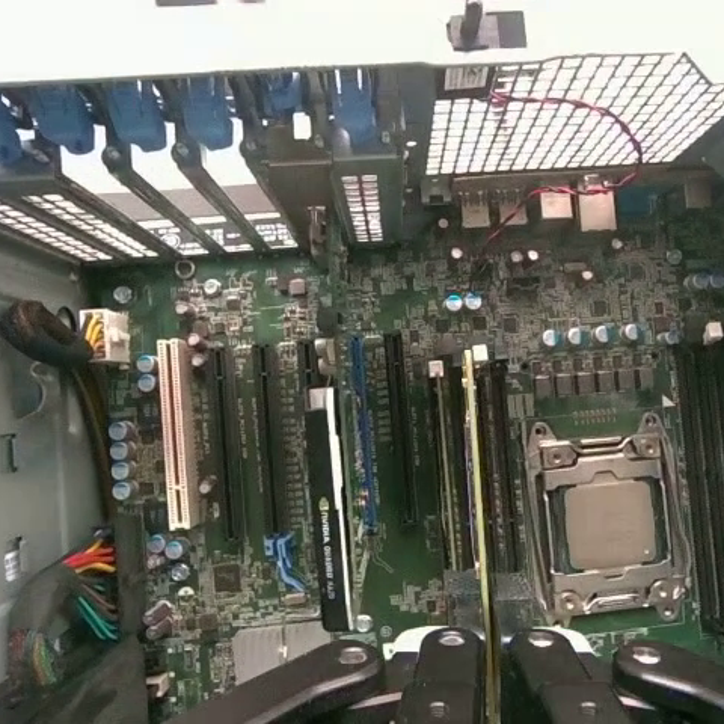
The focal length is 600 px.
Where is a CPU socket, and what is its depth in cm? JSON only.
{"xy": [605, 524], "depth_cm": 28.6}
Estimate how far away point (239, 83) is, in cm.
17.2
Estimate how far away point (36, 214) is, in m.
0.205
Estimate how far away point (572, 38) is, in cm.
14.7
